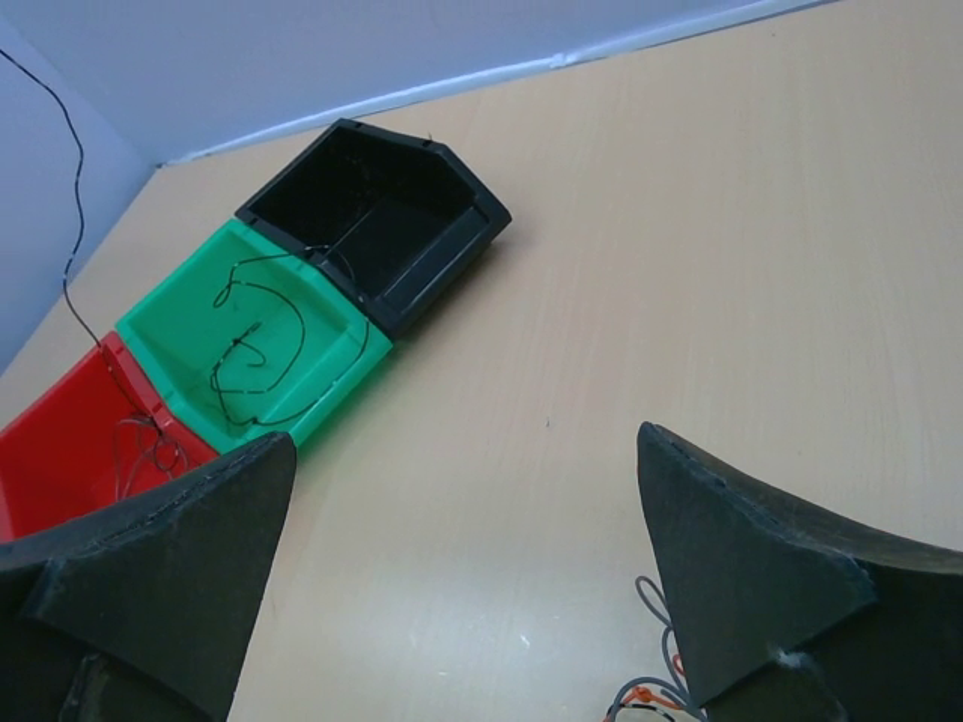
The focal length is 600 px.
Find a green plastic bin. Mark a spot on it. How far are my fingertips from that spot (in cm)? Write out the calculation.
Where the fingertips would meet: pixel (463, 442), depth ≈ 14.9 cm
Green plastic bin: pixel (202, 334), depth ≈ 45.8 cm
Forward = object depth − fingertip depth = 45.8 − 14.9 = 30.9 cm
Right of the fingertips ≈ -21.3 cm
Down from the fingertips ≈ -4.3 cm
Total distance = √(forward² + right² + down²) = √(30.9² + (-21.3)² + (-4.3)²) = 37.8 cm
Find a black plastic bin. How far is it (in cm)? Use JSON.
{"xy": [382, 209], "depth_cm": 51.3}
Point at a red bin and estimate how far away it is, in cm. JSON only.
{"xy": [92, 444], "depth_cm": 43.5}
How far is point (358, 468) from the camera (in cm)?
36.9
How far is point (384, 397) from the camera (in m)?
0.395
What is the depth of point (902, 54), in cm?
38.5
